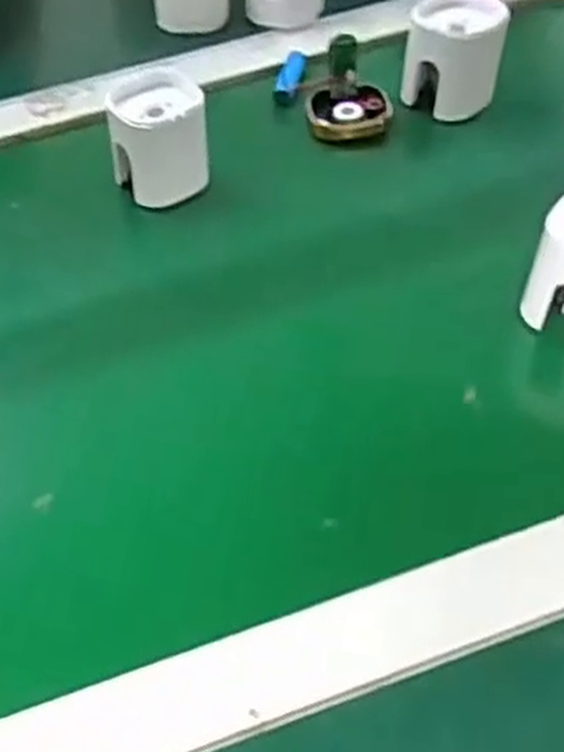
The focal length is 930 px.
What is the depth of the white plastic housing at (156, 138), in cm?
59.7
